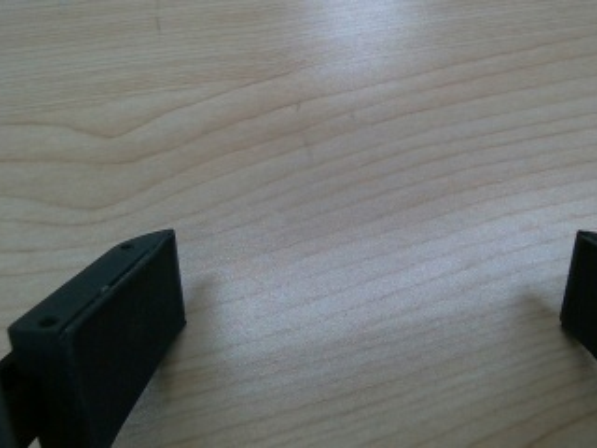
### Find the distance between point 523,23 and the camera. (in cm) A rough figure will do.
14 centimetres.

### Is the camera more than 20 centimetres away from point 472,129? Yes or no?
No.

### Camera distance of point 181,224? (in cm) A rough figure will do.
11 centimetres.

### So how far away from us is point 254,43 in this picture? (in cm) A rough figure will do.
14 centimetres.

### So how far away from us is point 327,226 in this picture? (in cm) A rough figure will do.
11 centimetres.

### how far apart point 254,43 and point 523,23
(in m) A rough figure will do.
0.10 metres.

